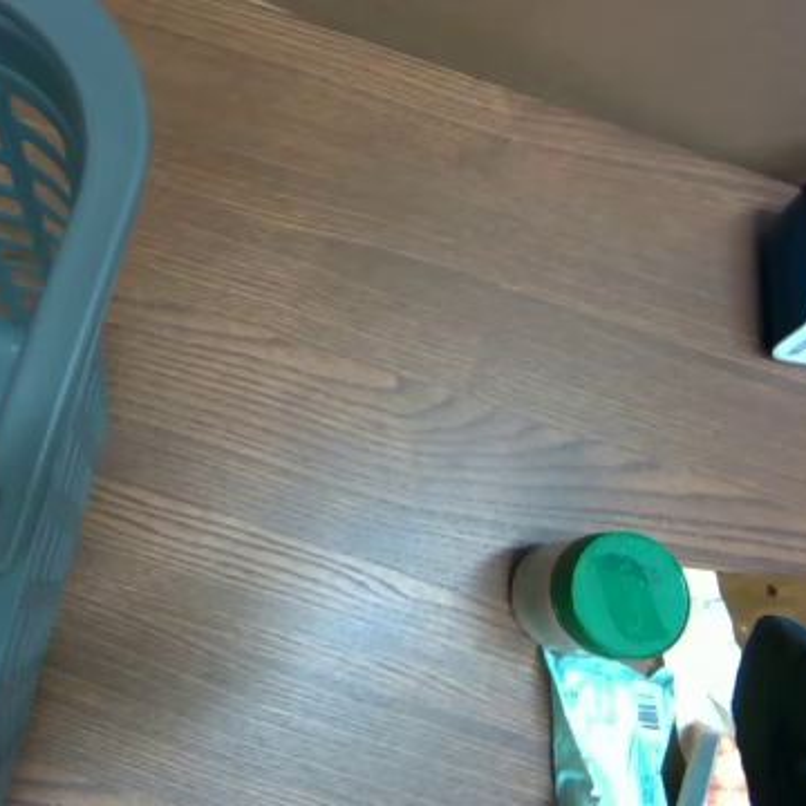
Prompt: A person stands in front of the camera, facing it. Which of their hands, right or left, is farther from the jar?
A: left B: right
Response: B

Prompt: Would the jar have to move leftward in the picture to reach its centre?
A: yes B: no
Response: A

